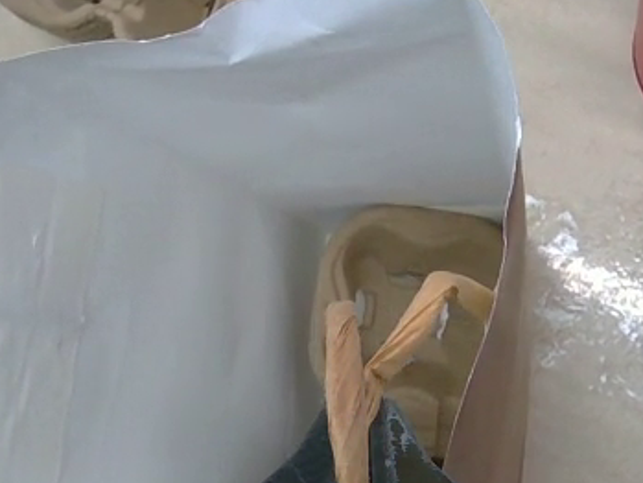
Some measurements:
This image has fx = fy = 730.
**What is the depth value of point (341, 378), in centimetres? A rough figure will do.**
about 12 centimetres

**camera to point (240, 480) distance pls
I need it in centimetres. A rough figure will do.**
about 26 centimetres

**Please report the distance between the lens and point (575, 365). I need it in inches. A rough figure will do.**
about 15 inches

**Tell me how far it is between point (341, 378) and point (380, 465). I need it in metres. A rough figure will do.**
about 0.02 metres

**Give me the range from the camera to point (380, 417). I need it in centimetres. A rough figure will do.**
about 13 centimetres

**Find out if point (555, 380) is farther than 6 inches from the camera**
yes

